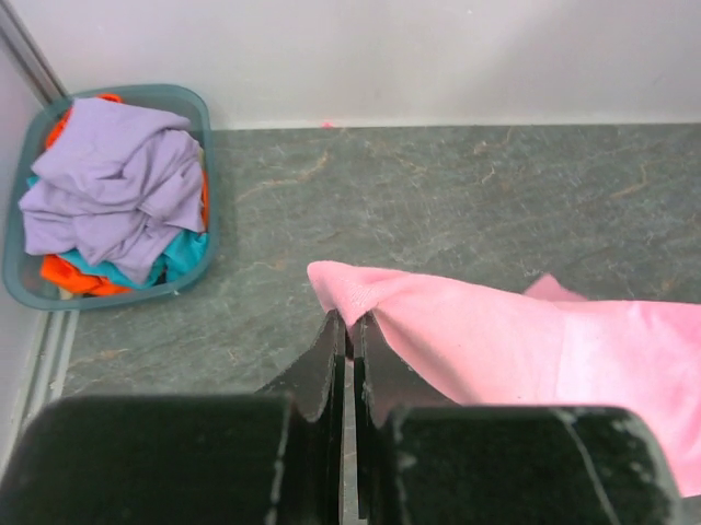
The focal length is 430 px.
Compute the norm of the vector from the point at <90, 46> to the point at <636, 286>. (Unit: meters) Roughly 0.856 meters in a straight line.
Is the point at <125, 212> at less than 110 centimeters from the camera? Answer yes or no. yes
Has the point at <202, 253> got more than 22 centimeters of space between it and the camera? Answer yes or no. yes
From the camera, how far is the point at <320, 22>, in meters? It's 0.592 meters away.
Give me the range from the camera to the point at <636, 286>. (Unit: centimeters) The camera is 63.2 centimeters from the point at <636, 286>.
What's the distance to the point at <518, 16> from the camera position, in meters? Close to 0.612 meters.
